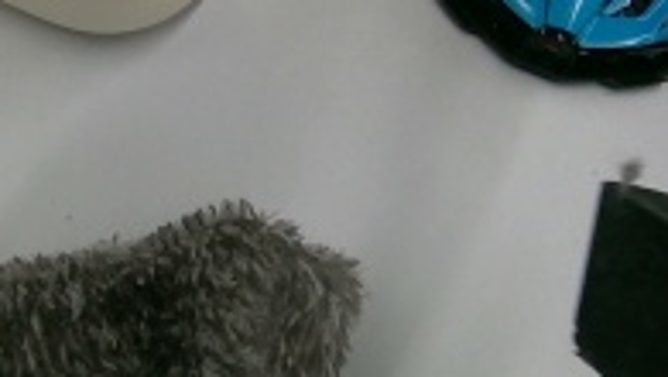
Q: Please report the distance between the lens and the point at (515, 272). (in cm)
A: around 19.2 cm
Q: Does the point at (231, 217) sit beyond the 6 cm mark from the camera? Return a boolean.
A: true
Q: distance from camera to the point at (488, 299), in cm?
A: around 18.8 cm
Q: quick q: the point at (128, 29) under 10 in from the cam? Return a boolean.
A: true
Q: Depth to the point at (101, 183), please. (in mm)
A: around 184 mm
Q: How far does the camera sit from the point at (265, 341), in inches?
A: around 5.1 in
